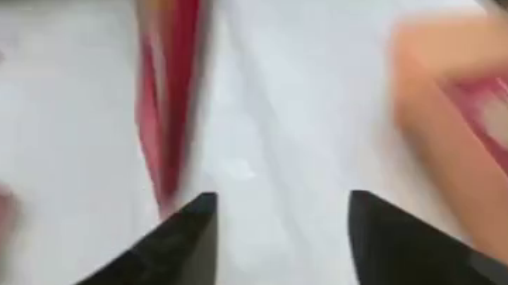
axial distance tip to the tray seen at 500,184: 108 mm
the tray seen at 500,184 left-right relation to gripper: right
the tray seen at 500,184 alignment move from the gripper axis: right 121 mm, down 49 mm
